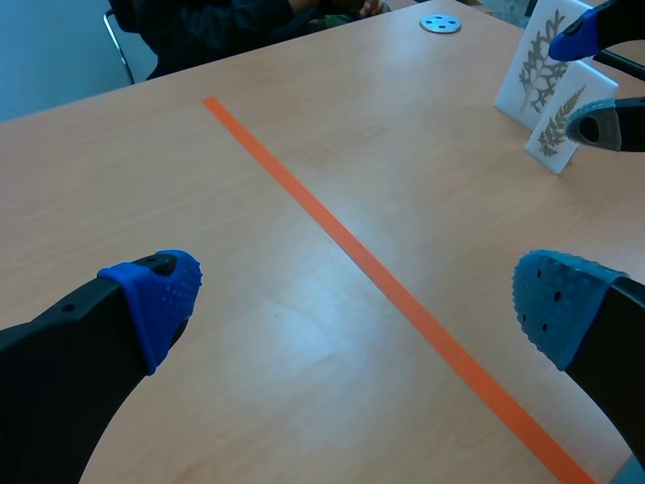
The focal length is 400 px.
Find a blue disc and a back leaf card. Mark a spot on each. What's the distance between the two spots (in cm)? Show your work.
Blue disc: at (440, 22), depth ≈ 69.1 cm
Back leaf card: at (539, 61), depth ≈ 47.5 cm
Offset across the image ≈ 18.0 cm
Depth offset = 69.1 - 47.5 = 21.6 cm
Distance = √(offset across the image² + depth offset²) = √(18.0² + 21.6²) = 28.1 cm
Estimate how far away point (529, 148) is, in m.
0.485
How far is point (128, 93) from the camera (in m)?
0.536
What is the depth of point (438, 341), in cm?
32.3
